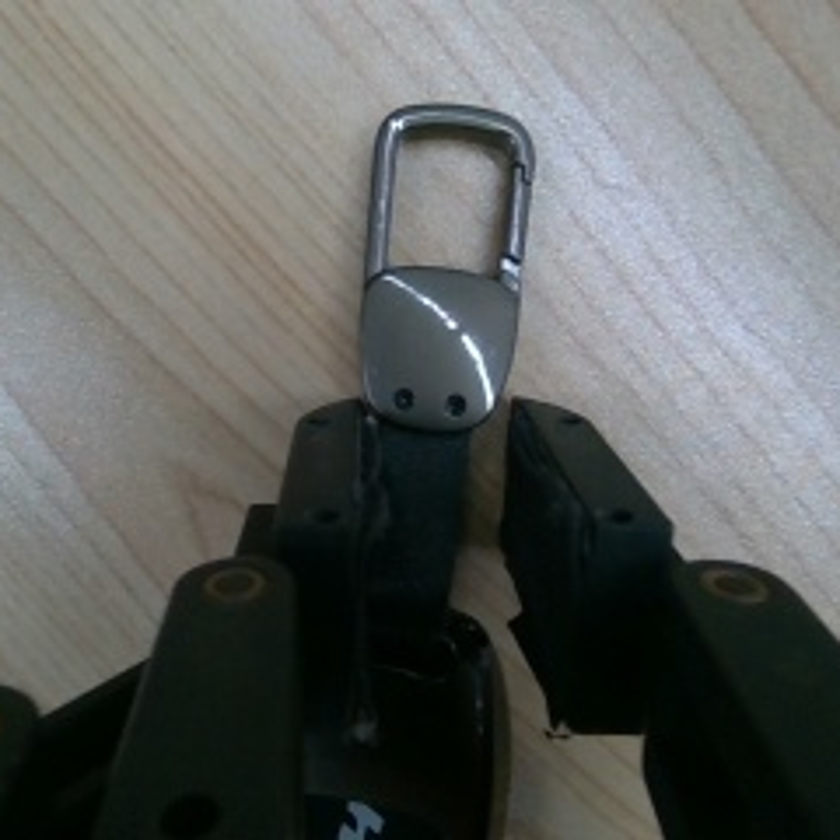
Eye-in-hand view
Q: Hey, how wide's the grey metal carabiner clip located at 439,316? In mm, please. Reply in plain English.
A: The real-world width of the grey metal carabiner clip located at 439,316 is close to 20 millimeters.
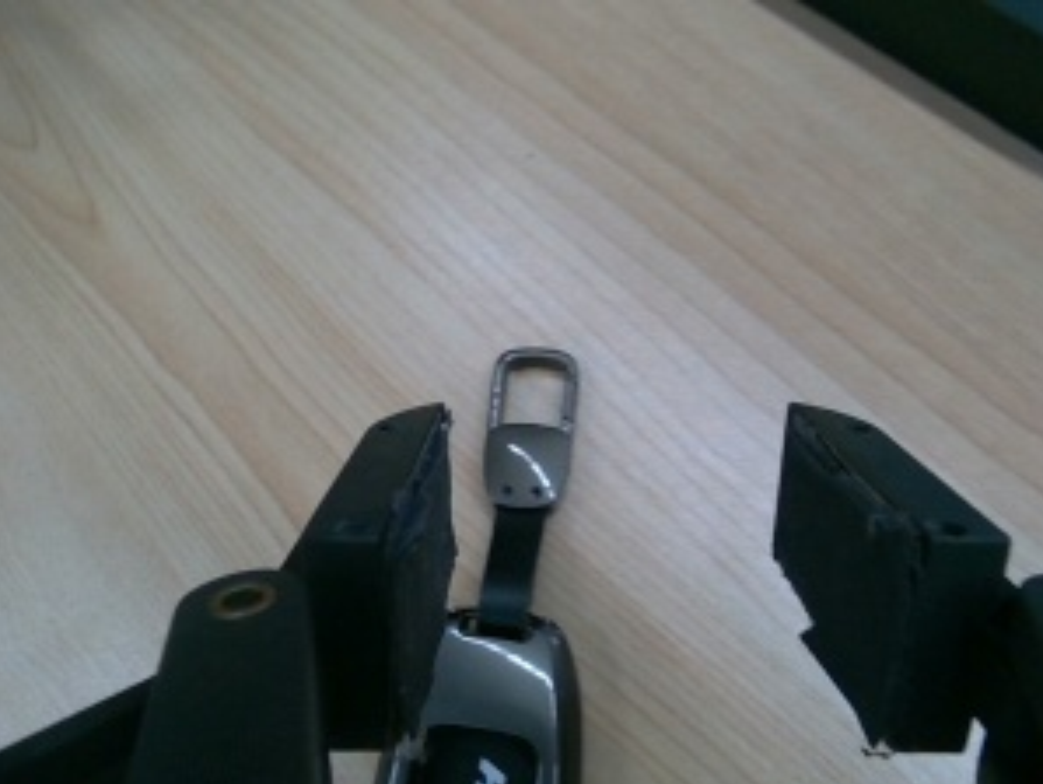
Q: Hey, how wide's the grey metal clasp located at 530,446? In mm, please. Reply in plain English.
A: The real-world width of the grey metal clasp located at 530,446 is close to 21 millimeters.
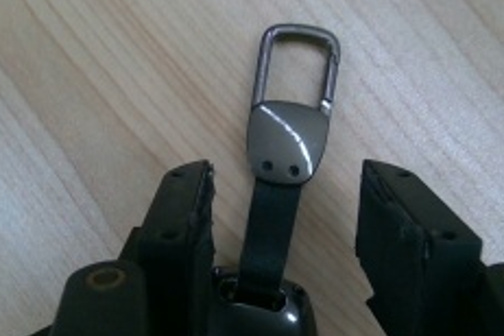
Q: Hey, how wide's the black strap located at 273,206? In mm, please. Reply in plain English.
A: The real-world width of the black strap located at 273,206 is close to 11 millimeters.
